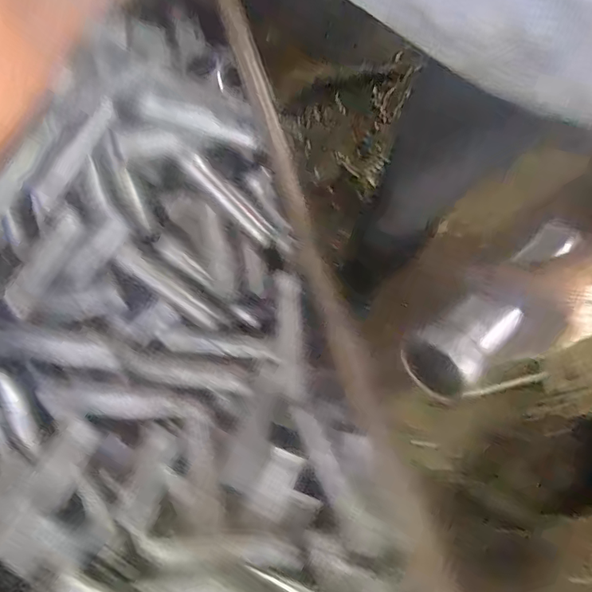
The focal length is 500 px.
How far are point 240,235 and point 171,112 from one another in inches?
8.81

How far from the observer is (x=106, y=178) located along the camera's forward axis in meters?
0.792

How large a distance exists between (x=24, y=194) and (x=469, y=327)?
667 millimetres

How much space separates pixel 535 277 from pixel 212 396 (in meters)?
0.536

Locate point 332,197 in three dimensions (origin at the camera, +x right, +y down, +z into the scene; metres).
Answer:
(0.096, -0.256, 1.315)

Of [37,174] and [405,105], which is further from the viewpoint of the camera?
[405,105]

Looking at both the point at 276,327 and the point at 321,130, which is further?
the point at 321,130

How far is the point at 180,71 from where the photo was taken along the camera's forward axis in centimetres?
79.7

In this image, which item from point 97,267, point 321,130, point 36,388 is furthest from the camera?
point 321,130

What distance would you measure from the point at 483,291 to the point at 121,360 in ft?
1.864

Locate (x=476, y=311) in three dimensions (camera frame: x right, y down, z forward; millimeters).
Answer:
(140, 12, 393)

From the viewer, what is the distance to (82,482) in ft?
2.201

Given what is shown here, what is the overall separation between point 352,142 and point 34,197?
828 mm

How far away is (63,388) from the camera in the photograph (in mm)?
714

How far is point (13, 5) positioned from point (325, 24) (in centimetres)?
100.7

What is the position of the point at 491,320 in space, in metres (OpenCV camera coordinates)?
(0.149, 0.019, 0.386)

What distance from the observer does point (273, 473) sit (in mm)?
731

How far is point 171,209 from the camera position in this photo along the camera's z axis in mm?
806

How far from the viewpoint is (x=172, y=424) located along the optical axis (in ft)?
2.508

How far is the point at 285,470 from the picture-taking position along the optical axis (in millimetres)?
731

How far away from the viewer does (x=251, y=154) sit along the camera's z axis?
0.798m

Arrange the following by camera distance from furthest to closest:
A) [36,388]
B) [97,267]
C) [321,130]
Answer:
[321,130] > [97,267] > [36,388]
